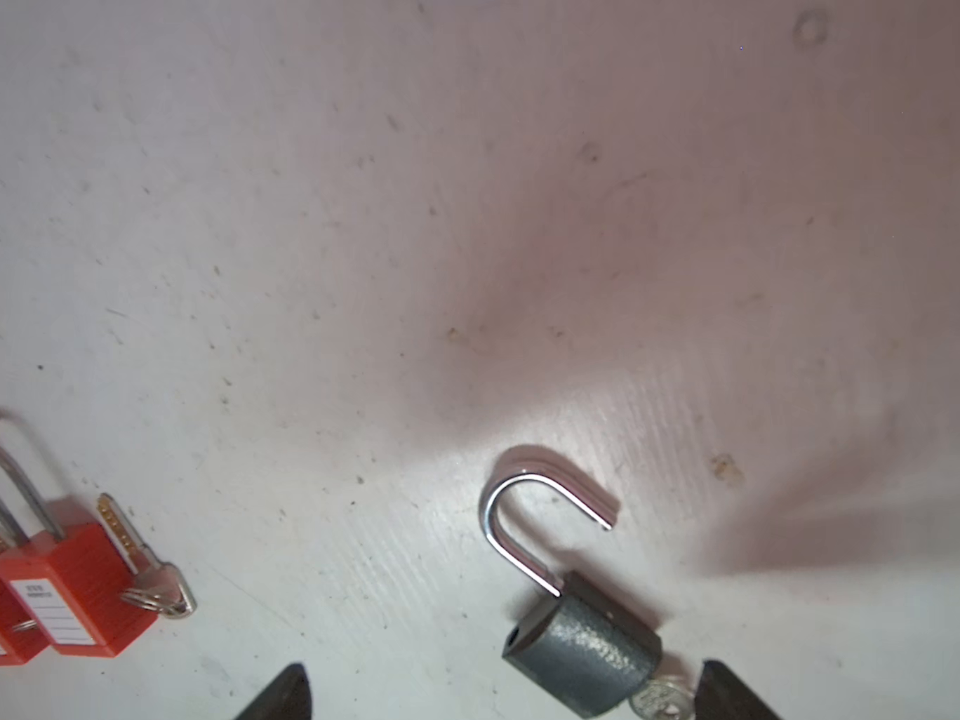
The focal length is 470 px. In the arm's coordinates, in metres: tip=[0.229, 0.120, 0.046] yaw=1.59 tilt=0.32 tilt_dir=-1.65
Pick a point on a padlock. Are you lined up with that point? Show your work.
Padlock: pixel (67, 574)
Where the gripper would land: (532, 565)
Offset right in the picture: about -0.167 m
Offset up in the picture: about -0.033 m
Picture right, in the arm's axes = (cos(yaw), sin(yaw)) = (cos(1.59), sin(1.59)) = (-0.019, 1.000)
Picture up, in the arm's axes = (-sin(yaw), cos(yaw)) = (-1.000, -0.019)
Move = offset right * picture right + offset up * picture up = -0.167 * (-0.019, 1.000) + (-0.033) * (-1.000, -0.019) = (0.036, -0.166) m
Goal = tip + move = (0.229, 0.120) + (0.036, -0.166) = (0.265, -0.046) m
Length of the move = sqrt(0.036^2 + (-0.166)^2) = 0.170 m
Lined up (within 0.02 m)? 0.170 >= 0.02, so no
